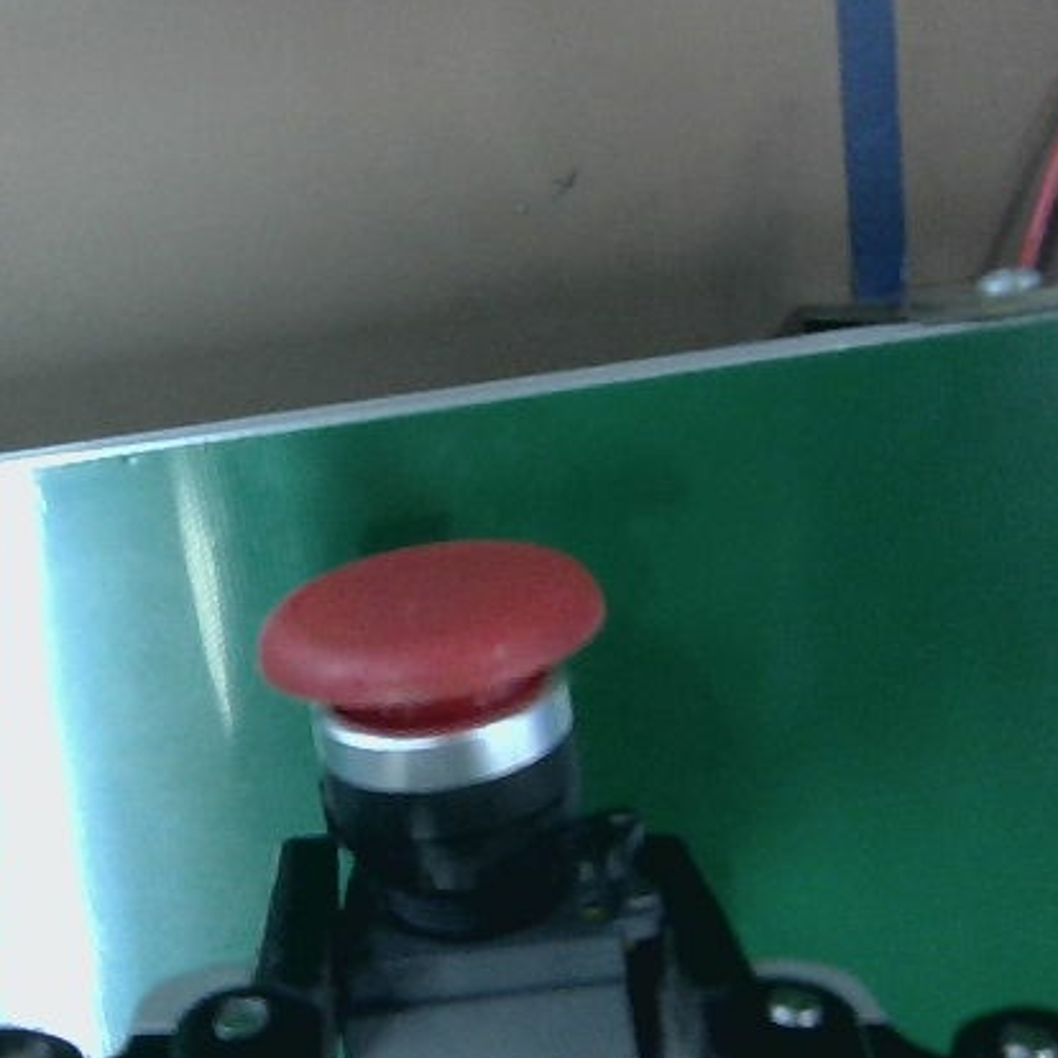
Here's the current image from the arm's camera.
length of the red cap at <433, 619> ... 43 millimeters
the red cap at <433, 619> z distance from camera ... 143 millimeters
